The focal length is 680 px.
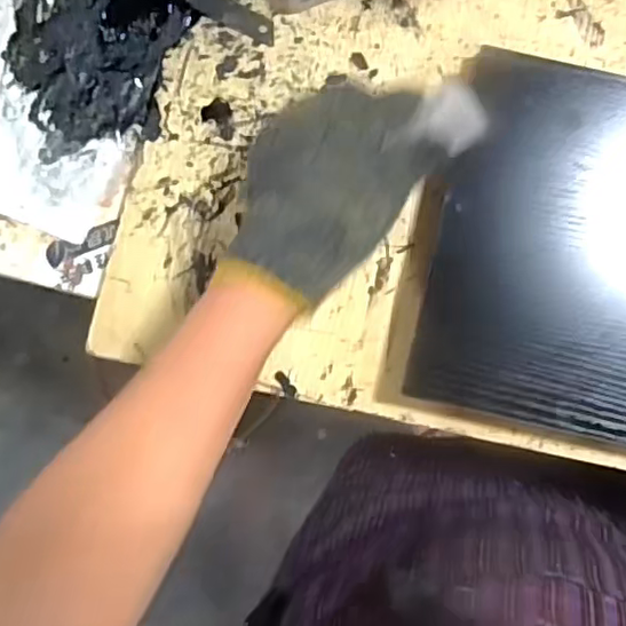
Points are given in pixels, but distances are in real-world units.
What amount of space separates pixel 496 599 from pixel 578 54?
13.19 inches

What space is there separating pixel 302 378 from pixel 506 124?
8.17 inches

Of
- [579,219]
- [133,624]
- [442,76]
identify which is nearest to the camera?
[133,624]

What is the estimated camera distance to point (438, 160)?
0.38 metres

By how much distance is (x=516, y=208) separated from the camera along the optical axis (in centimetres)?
39.3

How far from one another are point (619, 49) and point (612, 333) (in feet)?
0.64

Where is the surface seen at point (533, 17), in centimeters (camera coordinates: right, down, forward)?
(15.0, -20.1, 41.7)

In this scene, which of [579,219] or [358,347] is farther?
[358,347]

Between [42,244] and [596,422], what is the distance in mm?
386

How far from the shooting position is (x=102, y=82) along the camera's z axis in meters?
0.48

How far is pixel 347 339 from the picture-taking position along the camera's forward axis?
45.0cm

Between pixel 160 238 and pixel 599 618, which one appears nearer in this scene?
pixel 599 618

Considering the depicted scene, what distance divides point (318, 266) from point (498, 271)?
126 mm

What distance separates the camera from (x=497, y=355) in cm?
40.5

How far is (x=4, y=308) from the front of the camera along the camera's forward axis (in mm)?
1535

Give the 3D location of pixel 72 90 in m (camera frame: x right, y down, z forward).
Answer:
(-0.163, -0.159, 0.491)

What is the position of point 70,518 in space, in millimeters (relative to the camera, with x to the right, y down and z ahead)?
(-95, 81, 319)

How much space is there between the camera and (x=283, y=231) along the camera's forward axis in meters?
0.34

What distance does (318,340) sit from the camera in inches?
17.86

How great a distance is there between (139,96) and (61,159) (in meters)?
0.07

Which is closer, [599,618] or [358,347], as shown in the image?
[599,618]

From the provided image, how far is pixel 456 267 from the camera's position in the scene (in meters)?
0.40

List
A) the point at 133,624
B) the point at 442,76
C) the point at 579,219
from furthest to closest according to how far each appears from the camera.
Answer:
the point at 442,76
the point at 579,219
the point at 133,624
